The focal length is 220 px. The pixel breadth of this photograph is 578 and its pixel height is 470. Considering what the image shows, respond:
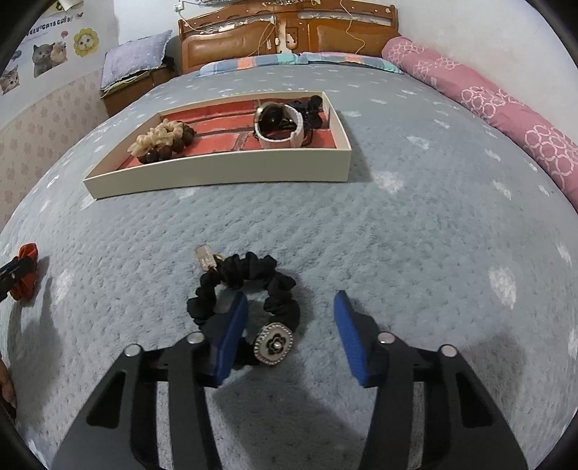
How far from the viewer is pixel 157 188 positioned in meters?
0.21

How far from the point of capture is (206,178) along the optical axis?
199 mm

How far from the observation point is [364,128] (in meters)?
0.29

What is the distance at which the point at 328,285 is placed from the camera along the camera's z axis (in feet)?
0.44

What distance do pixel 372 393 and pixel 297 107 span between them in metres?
0.31

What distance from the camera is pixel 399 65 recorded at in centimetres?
97.5

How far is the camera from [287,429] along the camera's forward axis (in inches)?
3.12

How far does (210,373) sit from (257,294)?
7.1cm

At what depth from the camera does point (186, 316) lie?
0.396ft

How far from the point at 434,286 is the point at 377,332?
0.254 ft

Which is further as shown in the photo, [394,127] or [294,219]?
[394,127]

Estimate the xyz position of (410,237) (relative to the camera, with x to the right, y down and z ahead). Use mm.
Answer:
(92, 0, 153)

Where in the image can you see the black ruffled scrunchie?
(249, 289)

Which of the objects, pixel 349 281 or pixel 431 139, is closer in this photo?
pixel 349 281

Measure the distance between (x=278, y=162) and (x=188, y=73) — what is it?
1.85 m

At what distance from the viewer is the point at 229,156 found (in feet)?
0.59

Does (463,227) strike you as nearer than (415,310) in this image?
No

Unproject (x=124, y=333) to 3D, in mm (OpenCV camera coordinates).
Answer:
(-113, 66, 109)
